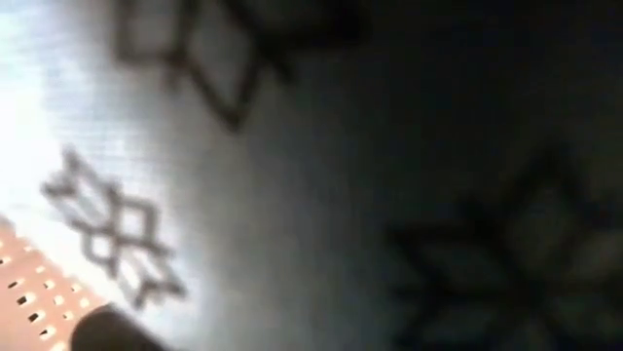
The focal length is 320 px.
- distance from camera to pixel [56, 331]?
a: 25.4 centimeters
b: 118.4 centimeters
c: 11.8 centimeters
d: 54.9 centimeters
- a
